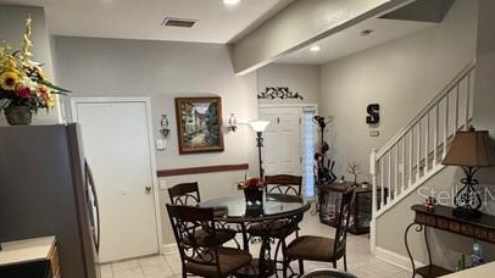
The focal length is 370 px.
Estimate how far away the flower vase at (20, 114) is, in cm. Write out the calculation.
Opposite edges: (4, 115), (32, 115)
Actual size ≈ 21.3 cm
Size in pixels = 32 - 4 = 28 px
Distance = focal length × actual size / size in pixels = 370 × 21.3 / 28 = 281.5 cm
